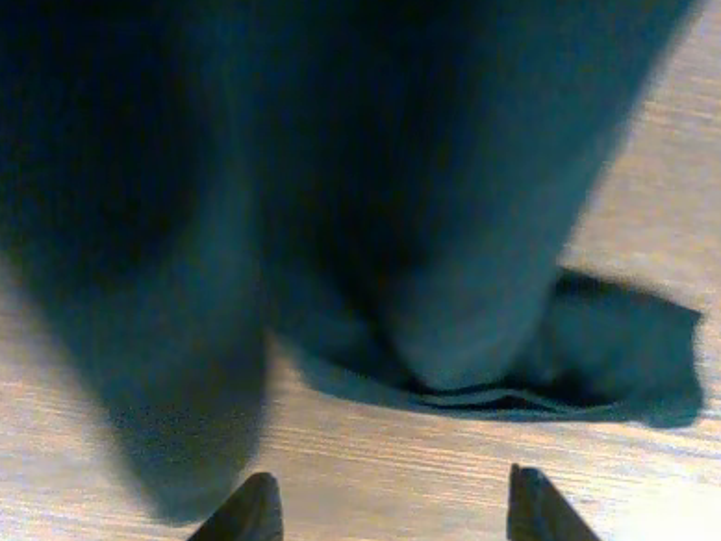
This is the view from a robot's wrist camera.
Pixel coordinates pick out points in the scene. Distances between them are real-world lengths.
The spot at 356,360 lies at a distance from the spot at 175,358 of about 8.3 cm.
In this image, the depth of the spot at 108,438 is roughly 27.0 cm.
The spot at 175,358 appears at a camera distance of 27.4 cm.
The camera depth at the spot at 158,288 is 26.9 cm.
